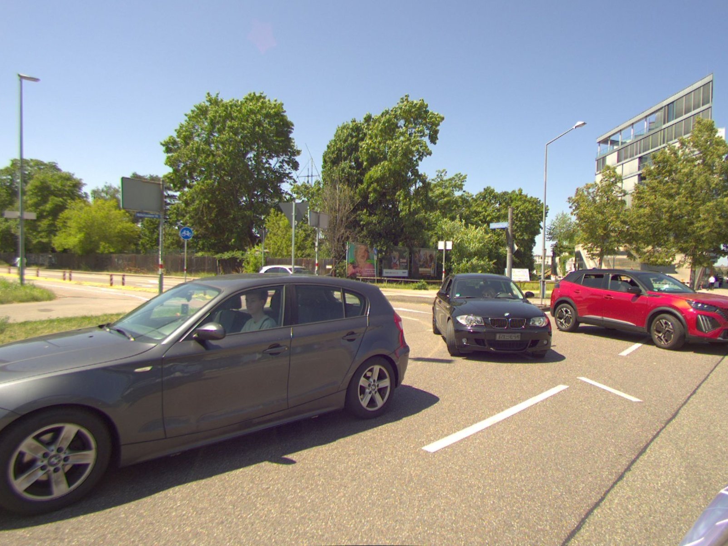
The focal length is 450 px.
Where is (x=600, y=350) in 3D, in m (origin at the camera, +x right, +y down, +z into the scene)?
(4.39, 1.38, 8.30)

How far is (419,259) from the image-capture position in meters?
43.2

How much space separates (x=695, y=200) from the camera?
32.0 m

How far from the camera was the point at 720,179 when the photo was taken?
98.4ft

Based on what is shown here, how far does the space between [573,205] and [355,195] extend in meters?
17.0

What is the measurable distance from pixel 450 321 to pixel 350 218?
2948cm

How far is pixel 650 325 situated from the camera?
30.1ft

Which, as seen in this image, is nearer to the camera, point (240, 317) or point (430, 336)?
point (240, 317)

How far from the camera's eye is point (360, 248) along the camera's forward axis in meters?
37.3

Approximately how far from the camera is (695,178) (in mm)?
31734

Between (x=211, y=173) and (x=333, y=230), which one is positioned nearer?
(x=333, y=230)

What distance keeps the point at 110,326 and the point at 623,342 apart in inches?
364

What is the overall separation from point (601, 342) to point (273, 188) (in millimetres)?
51817

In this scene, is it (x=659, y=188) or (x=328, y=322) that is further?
(x=659, y=188)

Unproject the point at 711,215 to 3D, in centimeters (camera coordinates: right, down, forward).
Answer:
(2326, -370, 2974)

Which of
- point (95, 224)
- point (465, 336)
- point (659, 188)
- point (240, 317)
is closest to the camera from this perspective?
point (240, 317)

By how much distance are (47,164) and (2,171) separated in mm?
5412

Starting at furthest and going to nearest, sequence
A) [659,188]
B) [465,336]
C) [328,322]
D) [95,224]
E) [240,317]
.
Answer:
[95,224]
[659,188]
[465,336]
[240,317]
[328,322]

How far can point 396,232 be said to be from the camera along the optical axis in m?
38.9

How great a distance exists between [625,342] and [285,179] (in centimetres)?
4989

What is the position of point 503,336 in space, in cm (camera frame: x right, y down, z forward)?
(227, 99, 727)

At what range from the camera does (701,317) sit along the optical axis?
821 centimetres

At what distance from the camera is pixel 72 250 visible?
53.4 m
